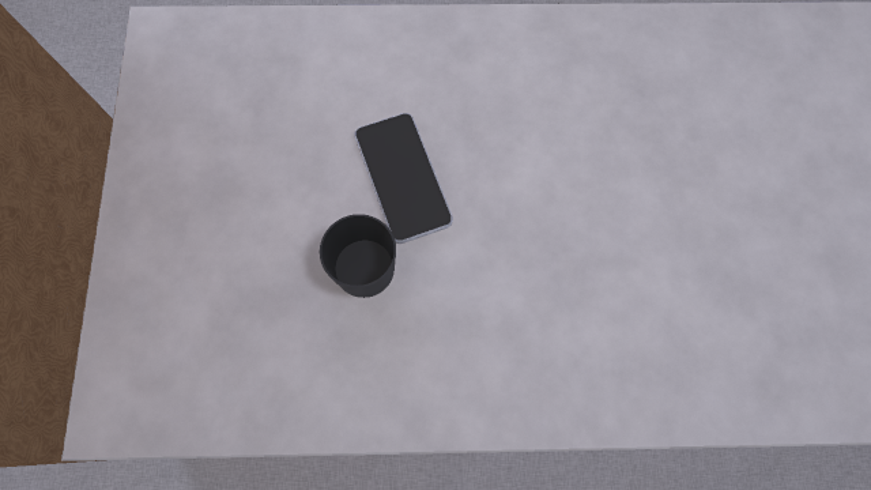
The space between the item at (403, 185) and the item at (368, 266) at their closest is 1 cm.
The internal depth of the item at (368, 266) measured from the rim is 6 cm.
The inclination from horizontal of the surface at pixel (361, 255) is 0°.
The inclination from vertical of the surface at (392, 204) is 90°.
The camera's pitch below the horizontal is 73°.
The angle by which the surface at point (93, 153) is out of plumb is 0°.
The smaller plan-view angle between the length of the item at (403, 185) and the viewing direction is 23°.
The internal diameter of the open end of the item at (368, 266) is 7 cm.
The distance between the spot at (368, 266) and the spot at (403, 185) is 10 cm.
